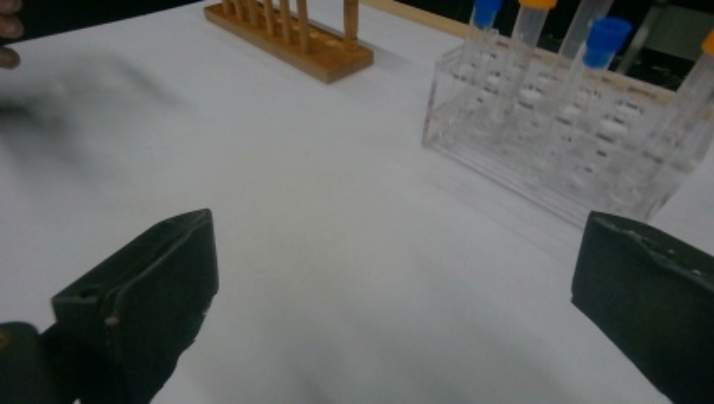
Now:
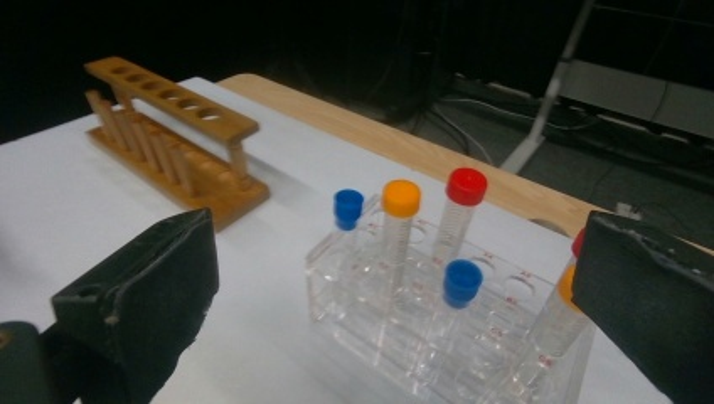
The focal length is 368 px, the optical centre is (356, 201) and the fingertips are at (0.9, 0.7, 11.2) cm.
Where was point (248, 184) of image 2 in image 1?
[356, 47]
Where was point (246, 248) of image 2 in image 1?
[356, 96]
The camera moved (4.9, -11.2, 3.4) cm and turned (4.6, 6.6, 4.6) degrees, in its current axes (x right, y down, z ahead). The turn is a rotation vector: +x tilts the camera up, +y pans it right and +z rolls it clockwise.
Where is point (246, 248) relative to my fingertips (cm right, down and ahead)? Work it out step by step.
Match in image 1: (356, 96)
Lens distortion: small
With the camera's turn undone = (356, 96) rotated by (-4.6, -6.6, -4.6) degrees = (307, 129)
Shift in y = 129 - 248 = -119 px
Pixels from centre = 129 - 201 = -72 px
Depth = (focal length * move down - pixels from centre * move ahead) / shift = (368 * (-11.2) - (-72) * 3.4) / (-119) = (-4121.6 - (-244.8)) / (-119) = -3876.8 / (-119) = 32.6 cm
Right of the camera = (x - centre x) * depth / focal length = (246 - 356) * 32.6 / 368 = -9.7 cm
Down from the camera = (y - centre y) * depth / focal length = (248 - 201) * 32.6 / 368 = 4.2 cm
From the fingertips = (right, down, depth) - fingertips = (-9.7, 4.2, 32.6) - (0.9, 0.7, 11.2) = (-10.6, 3.5, 21.4) cm
Would closing now pinch that exact spot? no
